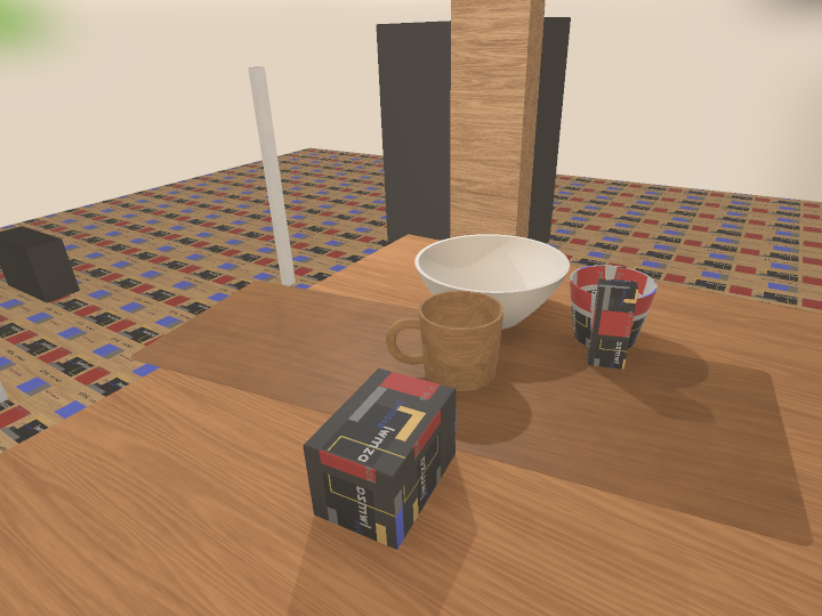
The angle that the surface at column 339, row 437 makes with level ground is 0 degrees.
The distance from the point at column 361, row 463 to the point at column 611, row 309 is 299 millimeters.
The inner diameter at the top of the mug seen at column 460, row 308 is 76 millimeters.
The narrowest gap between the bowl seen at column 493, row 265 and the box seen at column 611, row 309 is 48 millimeters.
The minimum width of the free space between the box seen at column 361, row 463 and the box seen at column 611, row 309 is 190 millimeters.
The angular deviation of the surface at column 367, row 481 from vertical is 0 degrees.
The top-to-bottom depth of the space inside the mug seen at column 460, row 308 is 69 millimeters.
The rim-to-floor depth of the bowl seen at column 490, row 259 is 62 millimeters.
